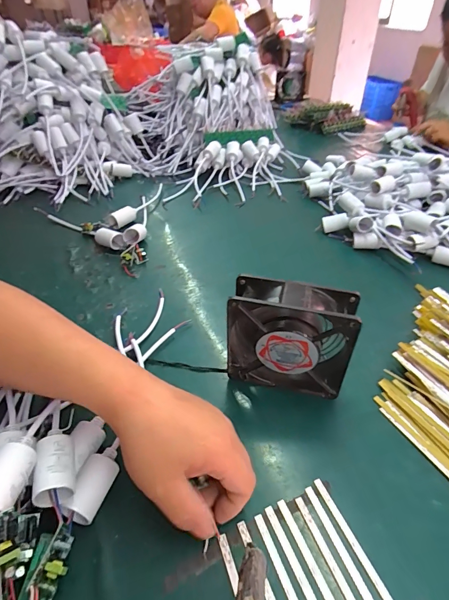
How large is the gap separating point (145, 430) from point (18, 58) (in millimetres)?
879

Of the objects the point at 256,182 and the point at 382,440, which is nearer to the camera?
the point at 382,440

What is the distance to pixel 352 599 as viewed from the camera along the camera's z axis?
0.247m

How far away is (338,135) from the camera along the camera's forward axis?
105.6 cm

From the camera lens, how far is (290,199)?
2.394 feet

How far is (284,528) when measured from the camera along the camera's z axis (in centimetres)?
27.9

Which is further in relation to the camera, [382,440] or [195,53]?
[195,53]

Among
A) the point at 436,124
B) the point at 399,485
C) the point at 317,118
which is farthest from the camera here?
the point at 317,118

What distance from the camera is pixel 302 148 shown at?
1138 mm

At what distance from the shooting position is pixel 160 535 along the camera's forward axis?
28.0 centimetres

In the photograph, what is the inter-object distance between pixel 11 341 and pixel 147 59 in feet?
4.170

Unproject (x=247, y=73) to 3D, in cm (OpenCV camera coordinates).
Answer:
(6.0, -58.1, 86.4)

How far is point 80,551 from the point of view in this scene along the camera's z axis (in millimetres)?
273

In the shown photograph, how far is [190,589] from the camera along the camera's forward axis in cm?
25.3

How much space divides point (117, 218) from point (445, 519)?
2.005ft

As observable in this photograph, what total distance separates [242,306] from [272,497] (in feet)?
0.534

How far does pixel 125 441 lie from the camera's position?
251 millimetres

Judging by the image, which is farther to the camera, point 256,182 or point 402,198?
point 256,182

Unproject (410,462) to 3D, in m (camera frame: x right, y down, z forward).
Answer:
(0.173, 0.149, 0.313)

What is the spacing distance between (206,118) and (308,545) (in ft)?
2.778

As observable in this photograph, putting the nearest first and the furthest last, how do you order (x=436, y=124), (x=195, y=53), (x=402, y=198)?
(x=402, y=198) → (x=195, y=53) → (x=436, y=124)

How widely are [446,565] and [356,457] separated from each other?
0.093m

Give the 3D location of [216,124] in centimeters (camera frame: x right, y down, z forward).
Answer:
(-1.7, -43.1, 83.9)
